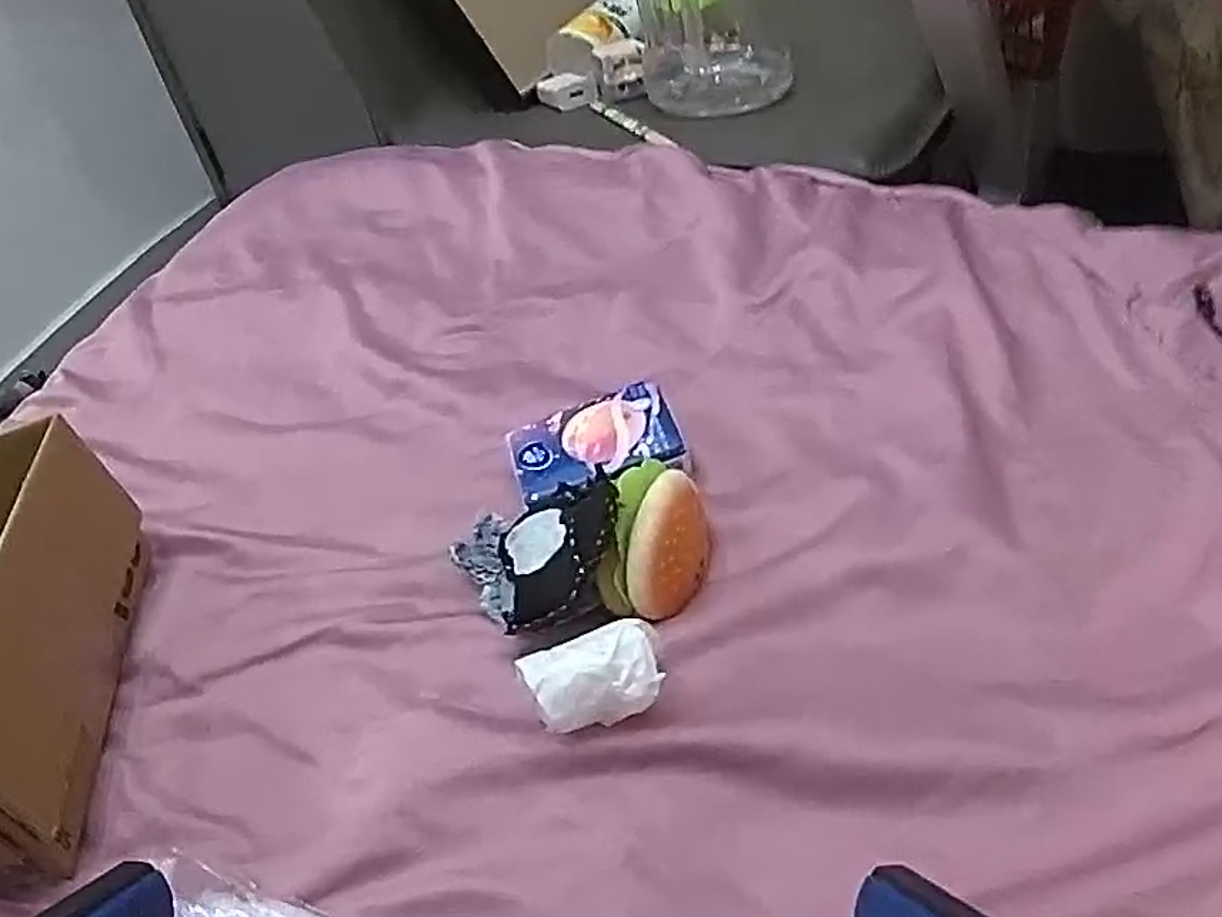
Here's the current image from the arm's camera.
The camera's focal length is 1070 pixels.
Operator: Suppose a gap were cut just big enough for the open cardboard box near 53,674 to drop through. Could the crumpled white wad be dropped through it?
Robot: yes
Operator: If x were measured rightward from the left edge, which of the open cardboard box near 53,674 and the image centre would have the higher x, the centre or the object?
Robot: the centre
Operator: Would recording the width of the crumpled white wad in place of the width of the open cardboard box near 53,674 underestimate or overestimate the true width of the open cardboard box near 53,674?
Robot: underestimate
